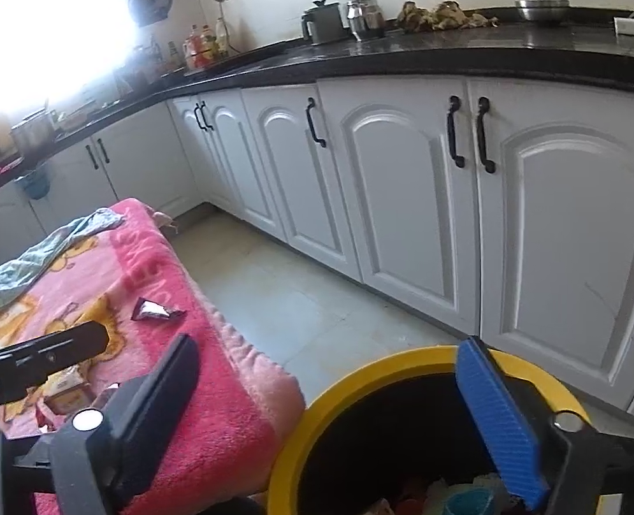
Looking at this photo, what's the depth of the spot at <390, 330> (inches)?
Around 43.0 inches.
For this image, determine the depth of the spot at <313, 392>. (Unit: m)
Around 0.991 metres.
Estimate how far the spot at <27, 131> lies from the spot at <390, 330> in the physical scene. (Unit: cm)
Around 177.8 centimetres.
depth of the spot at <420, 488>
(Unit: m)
Around 0.404 metres.
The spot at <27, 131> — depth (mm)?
Around 1388 millimetres.
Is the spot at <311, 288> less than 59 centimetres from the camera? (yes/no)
No.
